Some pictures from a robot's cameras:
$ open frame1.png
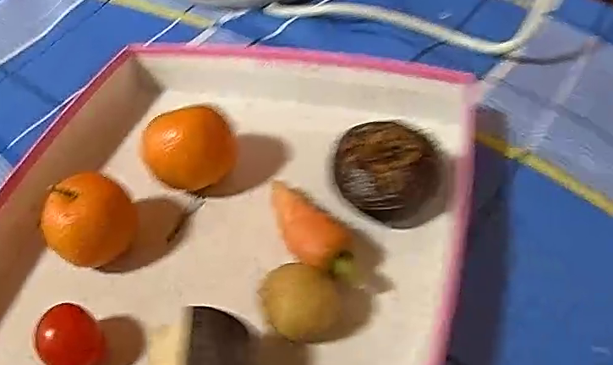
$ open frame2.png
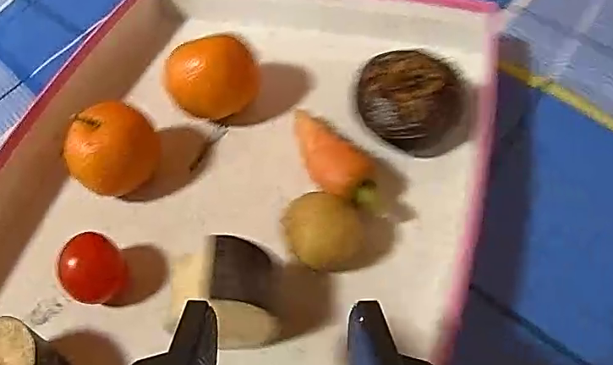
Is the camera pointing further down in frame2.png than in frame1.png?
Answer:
yes
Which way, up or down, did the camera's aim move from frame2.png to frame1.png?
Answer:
up
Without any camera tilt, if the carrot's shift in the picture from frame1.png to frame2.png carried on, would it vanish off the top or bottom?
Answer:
top
